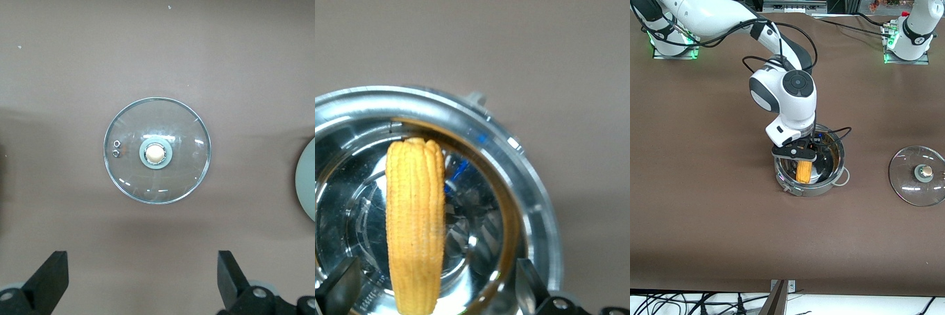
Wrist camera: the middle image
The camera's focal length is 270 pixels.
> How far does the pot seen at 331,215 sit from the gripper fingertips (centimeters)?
Approximately 15 cm.
